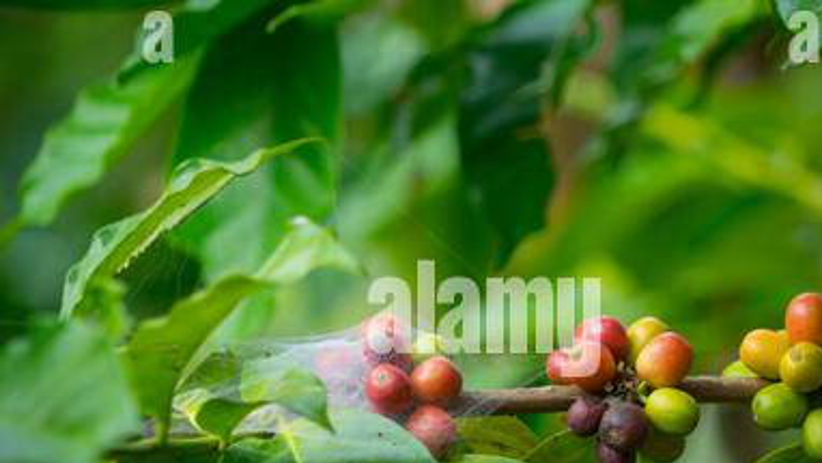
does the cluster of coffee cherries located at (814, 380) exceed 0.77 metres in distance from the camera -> no
